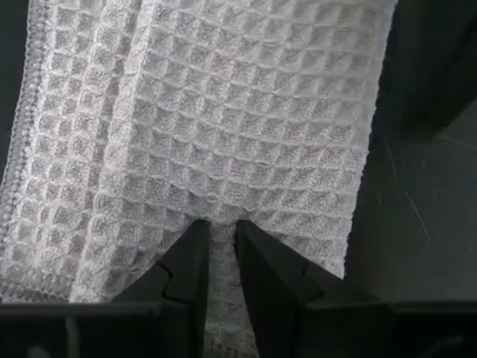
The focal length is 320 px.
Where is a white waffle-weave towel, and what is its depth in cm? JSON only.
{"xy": [203, 129], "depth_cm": 9.9}
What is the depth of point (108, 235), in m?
0.097
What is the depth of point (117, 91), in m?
0.097
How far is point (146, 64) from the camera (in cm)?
9.5
